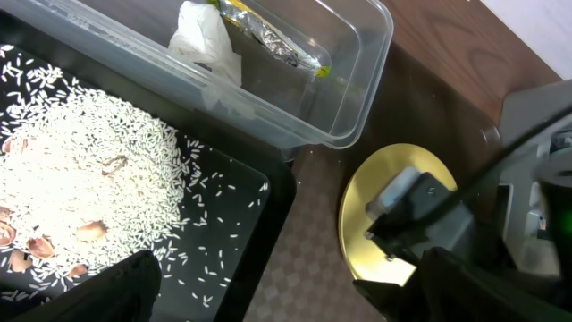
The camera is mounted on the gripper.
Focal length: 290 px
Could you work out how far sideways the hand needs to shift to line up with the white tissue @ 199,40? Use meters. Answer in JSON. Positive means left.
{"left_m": 0.076}
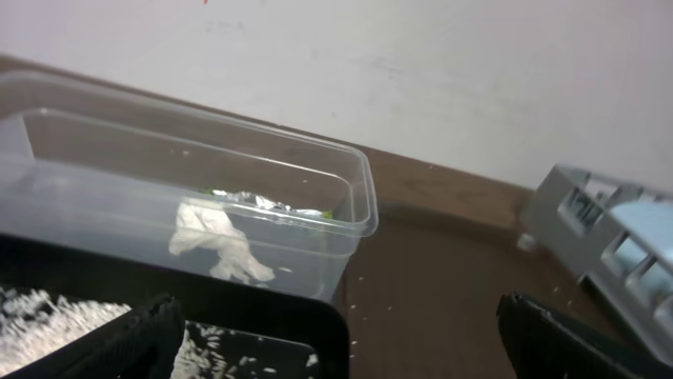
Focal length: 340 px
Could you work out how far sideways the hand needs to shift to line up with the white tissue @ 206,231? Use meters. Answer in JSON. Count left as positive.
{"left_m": 0.090}
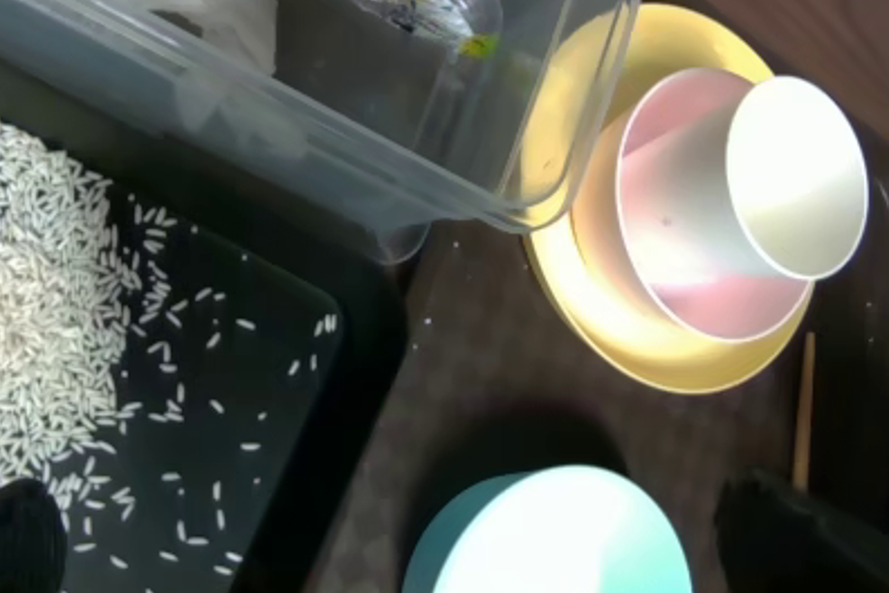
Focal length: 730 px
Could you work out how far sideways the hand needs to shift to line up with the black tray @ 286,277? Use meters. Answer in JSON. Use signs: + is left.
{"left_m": 0.038}
